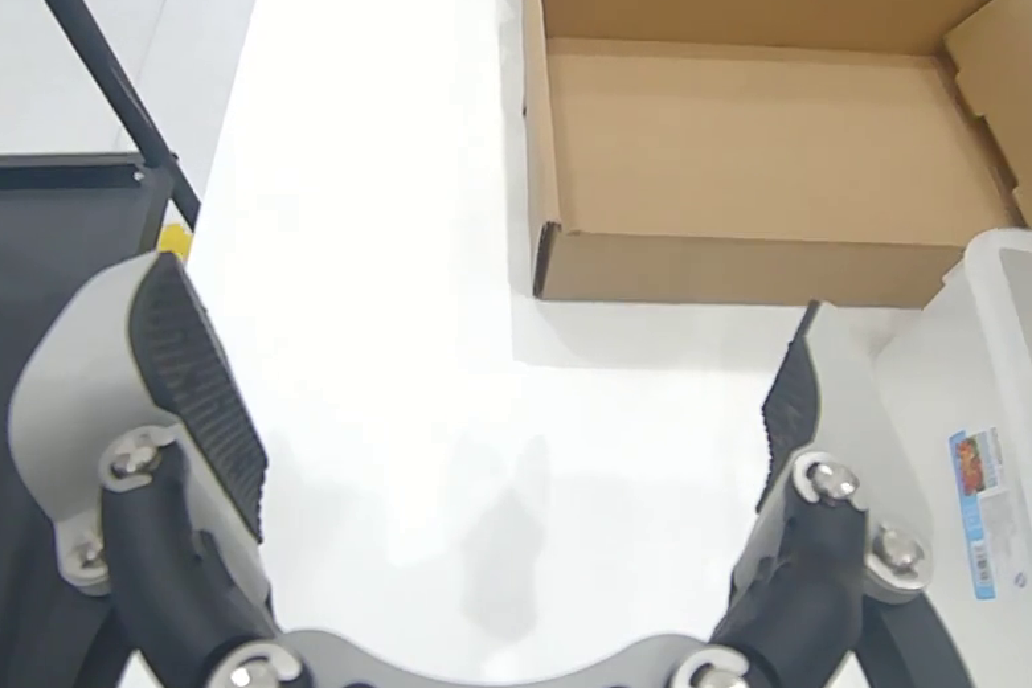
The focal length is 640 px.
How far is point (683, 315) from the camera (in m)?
0.32
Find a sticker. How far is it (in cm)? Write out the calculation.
Location: (1000, 562)
Endpoints: (979, 432), (1004, 590)
Apparent span = √((1004 − 979)² + (590 − 432)²) = 160 px
Actual span ≈ 5.6 cm
Distance = focal length × actual span ÷ apparent span = 640 × 5.6 ÷ 160 = 22.4 cm
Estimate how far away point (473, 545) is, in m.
0.27
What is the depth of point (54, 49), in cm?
119.3
